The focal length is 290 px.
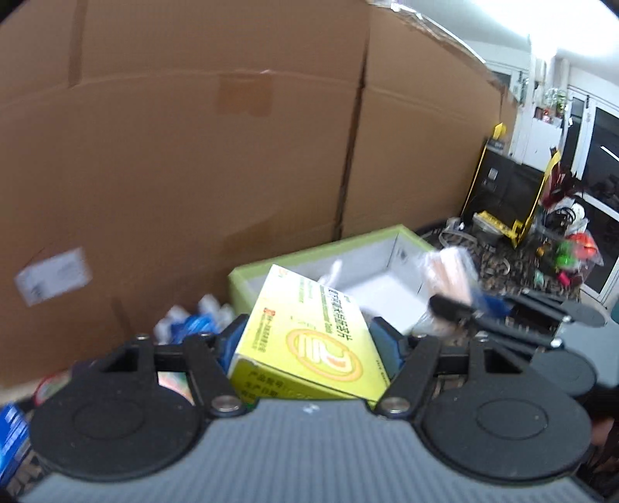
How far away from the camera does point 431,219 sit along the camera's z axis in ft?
2.236

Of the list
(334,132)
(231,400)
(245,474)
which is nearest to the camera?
(245,474)

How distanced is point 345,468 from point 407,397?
1.09 inches

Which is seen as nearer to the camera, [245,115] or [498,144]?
[245,115]

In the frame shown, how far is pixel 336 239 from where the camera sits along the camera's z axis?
482mm

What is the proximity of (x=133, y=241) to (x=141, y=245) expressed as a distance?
0.033 ft

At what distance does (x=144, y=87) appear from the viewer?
0.634 ft

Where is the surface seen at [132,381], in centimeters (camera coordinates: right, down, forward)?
(-4.7, 3.4, 6.0)

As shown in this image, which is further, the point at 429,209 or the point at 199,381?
the point at 429,209

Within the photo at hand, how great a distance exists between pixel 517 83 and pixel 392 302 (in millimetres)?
2999

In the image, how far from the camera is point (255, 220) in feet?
1.164

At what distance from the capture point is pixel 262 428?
0.052 meters

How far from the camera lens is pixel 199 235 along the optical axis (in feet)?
1.021

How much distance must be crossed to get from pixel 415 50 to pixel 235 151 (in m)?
0.359

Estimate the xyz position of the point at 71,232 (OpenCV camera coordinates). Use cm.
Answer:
(-23.0, -1.8, 20.5)

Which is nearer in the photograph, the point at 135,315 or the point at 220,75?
the point at 220,75

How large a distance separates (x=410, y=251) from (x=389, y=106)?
0.236m

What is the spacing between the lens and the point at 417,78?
411mm

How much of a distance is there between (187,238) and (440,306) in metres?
0.263

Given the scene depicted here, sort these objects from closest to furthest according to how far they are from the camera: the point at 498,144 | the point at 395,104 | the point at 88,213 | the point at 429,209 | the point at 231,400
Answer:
the point at 231,400
the point at 88,213
the point at 395,104
the point at 429,209
the point at 498,144

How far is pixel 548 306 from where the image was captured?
16.7 cm

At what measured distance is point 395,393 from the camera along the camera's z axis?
0.065 meters

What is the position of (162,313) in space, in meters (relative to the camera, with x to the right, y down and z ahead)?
(-0.186, 0.078, 0.322)
